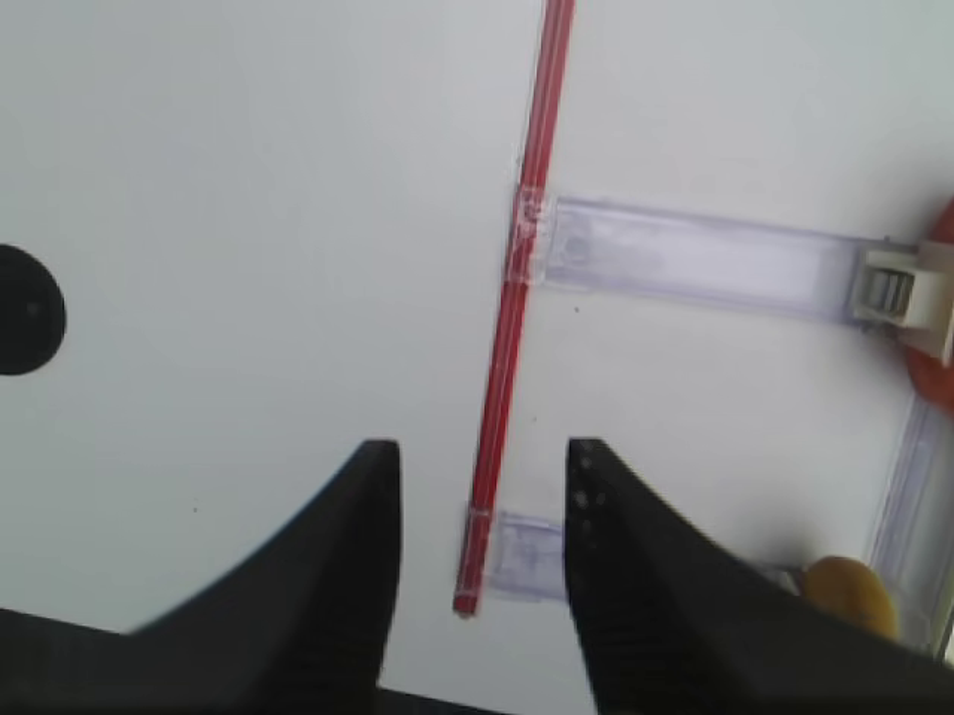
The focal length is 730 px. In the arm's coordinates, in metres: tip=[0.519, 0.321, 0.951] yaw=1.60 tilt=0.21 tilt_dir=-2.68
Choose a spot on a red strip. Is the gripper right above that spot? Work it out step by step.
Red strip: pixel (509, 373)
Where the gripper would land: (515, 310)
Gap right in the picture ≈ -0.002 m
Gap up in the picture ≈ -0.027 m
Picture right, in the arm's axes = (cos(yaw), sin(yaw)) = (cos(1.60), sin(1.60)) = (-0.029, 1.000)
Picture up, in the arm's axes = (-sin(yaw), cos(yaw)) = (-1.000, -0.029)
Move = gap right × picture right + gap up × picture up = -0.002 × (-0.029, 1.000) + (-0.027) × (-1.000, -0.029) = (0.027, -0.001) m
Goal = tip + move = (0.519, 0.321) + (0.027, -0.001) = (0.546, 0.320) m
Length of the move = √(0.027² + (-0.001)²) = 0.027 m
Lined up (within 0.02 m)? 0.027 ≥ 0.02, so no
